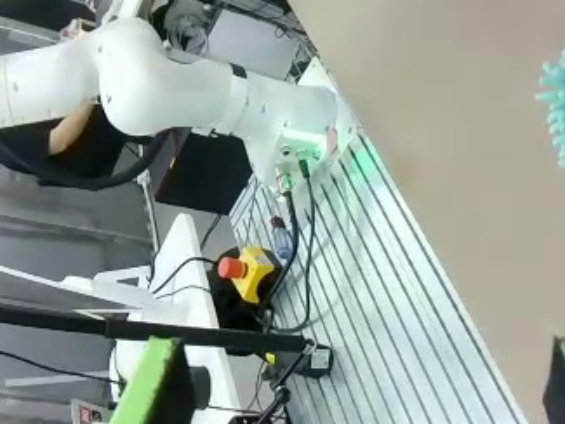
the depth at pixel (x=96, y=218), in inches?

Approx. 170.4 in.

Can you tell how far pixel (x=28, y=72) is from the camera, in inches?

Approx. 34.7 in.

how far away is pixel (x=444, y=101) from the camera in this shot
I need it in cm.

Approx. 62.8 cm.

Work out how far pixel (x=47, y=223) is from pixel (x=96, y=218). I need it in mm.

Approx. 376 mm.

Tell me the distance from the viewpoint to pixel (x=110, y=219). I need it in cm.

Approx. 436.0 cm.

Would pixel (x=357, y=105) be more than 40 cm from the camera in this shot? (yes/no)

Yes.

